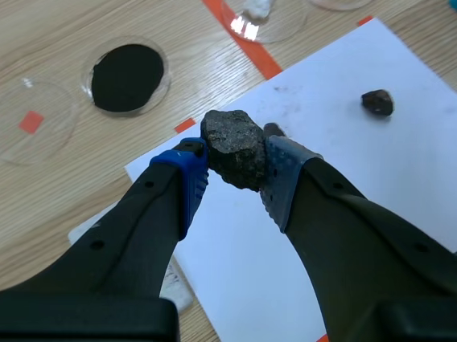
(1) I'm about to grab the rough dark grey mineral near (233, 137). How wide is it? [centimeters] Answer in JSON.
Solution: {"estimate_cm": 2.5}
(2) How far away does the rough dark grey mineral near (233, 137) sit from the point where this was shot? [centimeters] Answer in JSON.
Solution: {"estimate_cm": 14.3}
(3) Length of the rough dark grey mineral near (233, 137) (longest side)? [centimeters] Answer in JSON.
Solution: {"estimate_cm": 3.6}
